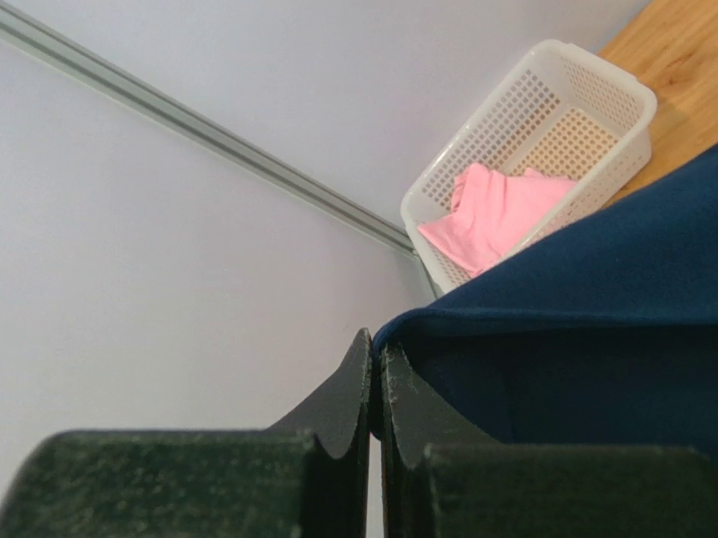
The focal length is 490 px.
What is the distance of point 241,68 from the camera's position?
0.697 metres

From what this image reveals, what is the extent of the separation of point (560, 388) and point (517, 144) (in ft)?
2.286

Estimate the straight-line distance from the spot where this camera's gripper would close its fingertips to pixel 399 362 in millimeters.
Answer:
40

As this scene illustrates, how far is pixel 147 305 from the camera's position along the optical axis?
0.490 m

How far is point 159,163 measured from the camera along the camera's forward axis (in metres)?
0.634

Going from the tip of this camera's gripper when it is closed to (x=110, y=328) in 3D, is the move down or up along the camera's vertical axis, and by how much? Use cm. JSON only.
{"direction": "down", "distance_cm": 3.3}

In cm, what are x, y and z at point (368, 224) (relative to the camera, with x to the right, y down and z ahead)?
(1.8, -8.2, 90.2)

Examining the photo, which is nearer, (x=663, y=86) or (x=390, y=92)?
(x=663, y=86)

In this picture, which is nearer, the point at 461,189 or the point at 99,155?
the point at 99,155

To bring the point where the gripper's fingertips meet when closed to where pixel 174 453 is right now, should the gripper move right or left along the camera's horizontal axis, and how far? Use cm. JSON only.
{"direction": "left", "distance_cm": 1.8}

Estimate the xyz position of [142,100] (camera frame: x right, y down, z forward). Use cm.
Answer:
(-29.5, -23.0, 67.5)

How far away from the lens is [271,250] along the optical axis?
677 millimetres

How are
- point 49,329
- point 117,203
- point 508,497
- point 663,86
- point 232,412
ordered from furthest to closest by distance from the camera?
1. point 663,86
2. point 117,203
3. point 232,412
4. point 49,329
5. point 508,497

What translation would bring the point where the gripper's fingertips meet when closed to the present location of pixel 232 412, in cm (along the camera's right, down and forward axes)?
(-12.8, 11.9, 32.7)

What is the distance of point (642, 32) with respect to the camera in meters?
0.691

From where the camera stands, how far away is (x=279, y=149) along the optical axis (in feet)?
2.604

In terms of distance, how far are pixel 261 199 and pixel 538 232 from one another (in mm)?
401

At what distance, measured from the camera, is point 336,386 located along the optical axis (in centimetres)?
9.5

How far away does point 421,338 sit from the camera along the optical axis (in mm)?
133

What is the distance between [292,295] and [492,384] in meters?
0.511

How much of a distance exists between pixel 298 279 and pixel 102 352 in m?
0.291

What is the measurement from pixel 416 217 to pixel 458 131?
152mm

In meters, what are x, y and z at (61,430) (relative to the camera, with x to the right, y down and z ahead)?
(-0.221, 0.120, 0.368)

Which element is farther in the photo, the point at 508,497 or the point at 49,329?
the point at 49,329

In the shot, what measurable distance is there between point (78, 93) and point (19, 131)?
0.122 meters

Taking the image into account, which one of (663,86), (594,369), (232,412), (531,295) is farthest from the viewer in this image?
(663,86)

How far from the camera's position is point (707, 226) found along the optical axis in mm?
137
